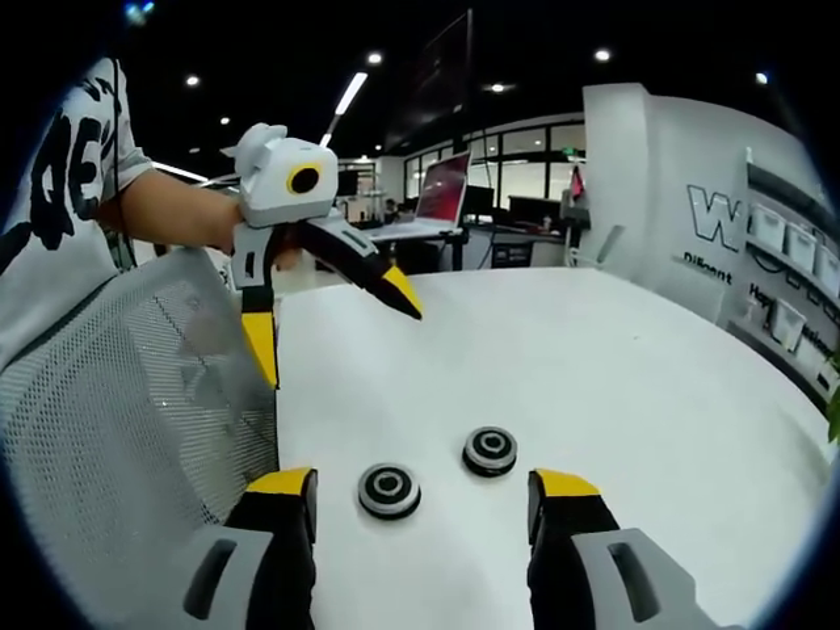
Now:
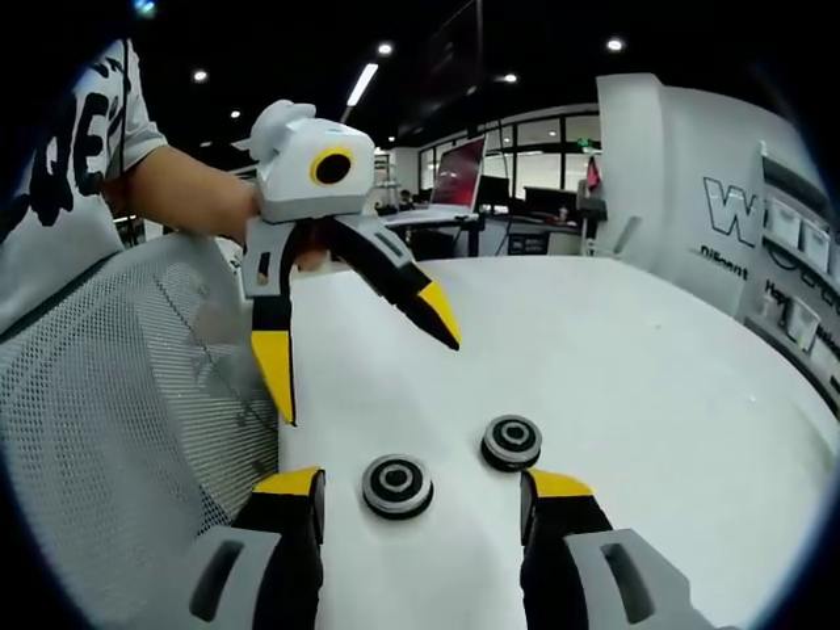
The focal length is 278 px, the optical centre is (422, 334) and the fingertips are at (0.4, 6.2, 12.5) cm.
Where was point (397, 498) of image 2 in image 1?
[389, 500]
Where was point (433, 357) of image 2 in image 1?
[417, 365]
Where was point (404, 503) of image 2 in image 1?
[395, 505]
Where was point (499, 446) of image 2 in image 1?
[478, 454]
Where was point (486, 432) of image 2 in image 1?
[467, 442]
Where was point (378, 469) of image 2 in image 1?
[372, 476]
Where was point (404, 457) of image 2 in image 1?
[395, 465]
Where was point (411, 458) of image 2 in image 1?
[401, 466]
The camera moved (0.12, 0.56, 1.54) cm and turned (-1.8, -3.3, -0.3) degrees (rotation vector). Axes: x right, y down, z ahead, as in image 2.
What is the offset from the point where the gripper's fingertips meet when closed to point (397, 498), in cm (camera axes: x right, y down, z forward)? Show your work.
Same point in image 1: (389, 500)
Lens distortion: too large to triangulate
Depth ≈ 13.8 cm
Right of the camera ≈ -1.5 cm
Down from the camera ≈ 9.3 cm
From the fingertips = (right, down, depth) - fingertips = (-1.5, 9.3, 13.8) - (0.4, 6.2, 12.5) = (-1.9, 3.1, 1.3) cm
Between the fingers? no
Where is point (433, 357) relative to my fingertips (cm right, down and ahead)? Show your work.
Same point in image 1: (417, 365)
Lens distortion: small
Corrected for the turn = (417, 365) rotated by (1.8, 3.3, 0.3) degrees = (433, 356)
Shift in y = 356 - 357 = -1 px, too small to triangulate
Depth ≈ 29.9 cm
Right of the camera = (x - centre x) × depth / focal length = (433 - 422) × 29.9 / 278 = 1.2 cm
Down from the camera = (y - centre y) × depth / focal length = (357 - 334) × 29.9 / 278 = 2.5 cm
From the fingertips = (right, down, depth) - fingertips = (1.2, 2.5, 29.9) - (0.4, 6.2, 12.5) = (0.8, -3.7, 17.4) cm
Between the fingers? no
